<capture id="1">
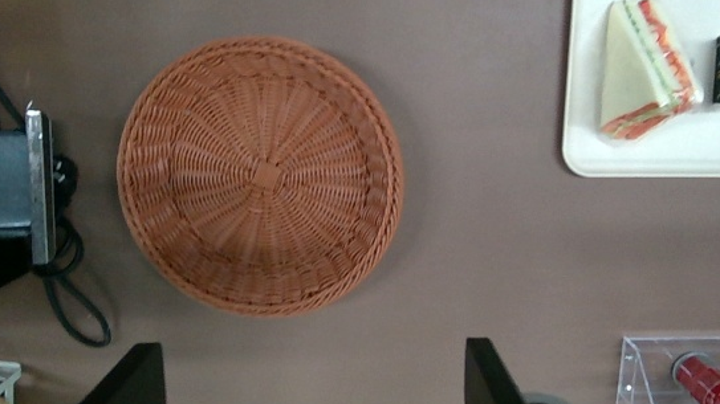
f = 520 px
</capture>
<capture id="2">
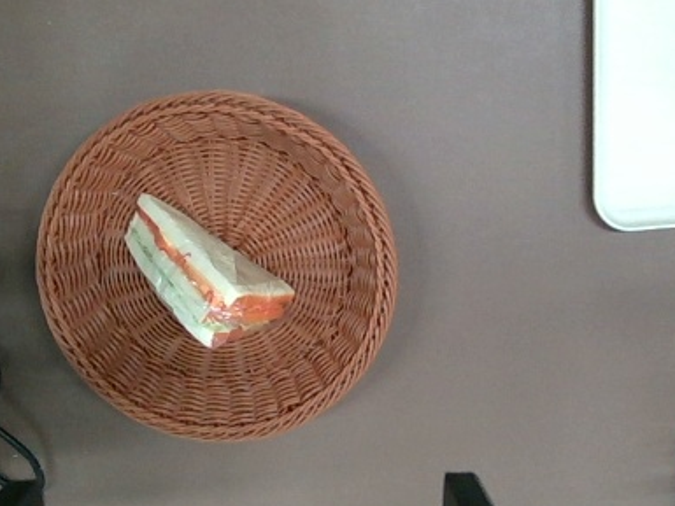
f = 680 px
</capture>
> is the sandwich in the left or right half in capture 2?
left
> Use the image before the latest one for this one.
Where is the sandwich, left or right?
right
